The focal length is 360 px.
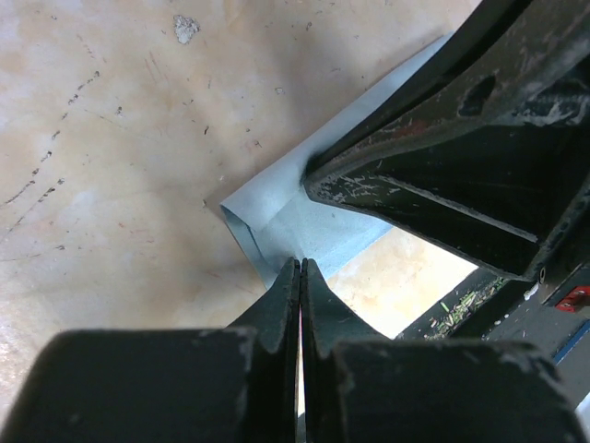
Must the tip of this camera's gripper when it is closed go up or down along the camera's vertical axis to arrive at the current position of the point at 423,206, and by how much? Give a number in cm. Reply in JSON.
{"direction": "up", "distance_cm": 2.4}

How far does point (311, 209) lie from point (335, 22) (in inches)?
3.03

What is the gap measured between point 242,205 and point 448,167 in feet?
0.240

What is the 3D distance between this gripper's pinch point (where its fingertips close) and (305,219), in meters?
0.021

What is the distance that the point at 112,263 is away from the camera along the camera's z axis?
12.3 centimetres

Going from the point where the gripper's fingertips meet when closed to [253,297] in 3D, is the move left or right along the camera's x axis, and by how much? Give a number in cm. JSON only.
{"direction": "left", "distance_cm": 2.0}

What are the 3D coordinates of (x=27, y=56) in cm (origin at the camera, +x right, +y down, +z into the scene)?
(-8.0, -4.9, 10.5)

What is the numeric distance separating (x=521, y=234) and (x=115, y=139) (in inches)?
4.96

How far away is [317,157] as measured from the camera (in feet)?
0.484

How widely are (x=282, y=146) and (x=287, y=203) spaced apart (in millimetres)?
23

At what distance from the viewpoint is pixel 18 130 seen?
0.107 metres

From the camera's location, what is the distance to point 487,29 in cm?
7.9

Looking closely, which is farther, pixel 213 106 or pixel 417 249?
pixel 417 249

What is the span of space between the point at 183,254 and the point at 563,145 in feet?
0.392

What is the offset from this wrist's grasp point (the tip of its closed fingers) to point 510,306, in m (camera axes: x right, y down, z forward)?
(0.133, 0.035, 0.077)

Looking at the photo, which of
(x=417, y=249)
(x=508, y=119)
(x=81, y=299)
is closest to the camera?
(x=508, y=119)

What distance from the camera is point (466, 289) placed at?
0.746ft

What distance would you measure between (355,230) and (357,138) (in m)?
0.059

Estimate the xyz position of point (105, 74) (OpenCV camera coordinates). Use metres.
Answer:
(-0.062, -0.047, 0.114)

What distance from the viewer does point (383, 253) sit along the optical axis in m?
0.174

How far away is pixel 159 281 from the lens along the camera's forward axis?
13.1 centimetres

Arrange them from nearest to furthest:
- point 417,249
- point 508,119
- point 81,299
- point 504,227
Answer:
point 508,119 < point 504,227 < point 81,299 < point 417,249

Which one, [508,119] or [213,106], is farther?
[213,106]

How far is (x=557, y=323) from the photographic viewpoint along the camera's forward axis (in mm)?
244

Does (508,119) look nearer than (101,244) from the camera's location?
Yes

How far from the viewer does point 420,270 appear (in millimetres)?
187

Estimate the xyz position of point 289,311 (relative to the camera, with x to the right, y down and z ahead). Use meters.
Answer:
(-0.003, 0.023, 0.092)
